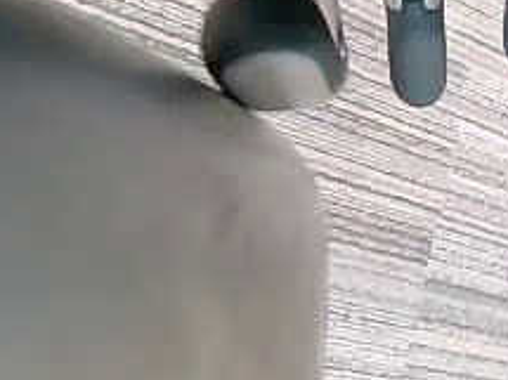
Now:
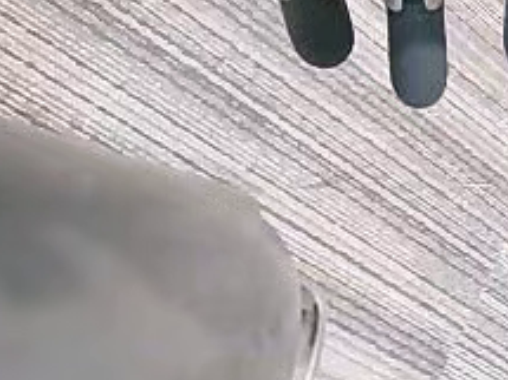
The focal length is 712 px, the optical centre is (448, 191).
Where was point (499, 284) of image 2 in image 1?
[464, 161]
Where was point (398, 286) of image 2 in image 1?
[367, 187]
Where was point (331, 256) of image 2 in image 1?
hidden
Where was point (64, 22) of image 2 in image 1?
out of view
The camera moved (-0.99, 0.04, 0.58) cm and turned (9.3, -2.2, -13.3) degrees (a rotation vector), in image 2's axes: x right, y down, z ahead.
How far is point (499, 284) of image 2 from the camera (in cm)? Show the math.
Match in image 1: (464, 161)
Lens distortion: small
With the camera's turn undone = (464, 161) rotated by (-9.3, 2.2, 13.3) degrees = (484, 284)
Disparity in x = 484 - 499 = -15 px
Pixels from centre = 484 - 448 = 36 px
Depth = (focal length × move right - pixels from centre × move ahead) / disparity = (712 × (-0.99) - 36 × 0.58) / (-15) = (-704.88 - 20.88) / (-15) = -725.76 / (-15) = 48.4 cm
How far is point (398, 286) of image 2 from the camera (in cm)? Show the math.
Match in image 1: (367, 187)
Lens distortion: small
With the camera's turn undone = (367, 187) rotated by (-9.3, 2.2, 13.3) degrees = (383, 287)
Disparity in x = 383 - 398 = -15 px
Pixels from centre = 383 - 448 = -65 px
Depth = (focal length × move right - pixels from centre × move ahead) / disparity = (712 × (-0.99) - (-65) × 0.58) / (-15) = (-704.88 - (-37.7)) / (-15) = -667.18 / (-15) = 44.5 cm
